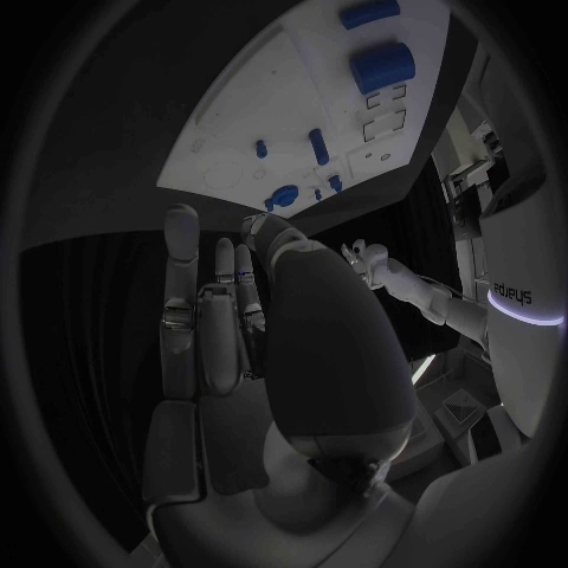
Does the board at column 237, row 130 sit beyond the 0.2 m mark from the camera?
Nope.
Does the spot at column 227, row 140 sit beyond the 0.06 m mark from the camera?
Yep.
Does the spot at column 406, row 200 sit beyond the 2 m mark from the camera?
Nope.
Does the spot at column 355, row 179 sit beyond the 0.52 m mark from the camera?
Nope.
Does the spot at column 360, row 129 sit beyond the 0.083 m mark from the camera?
Yep.
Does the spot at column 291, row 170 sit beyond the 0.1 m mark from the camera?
Yep.
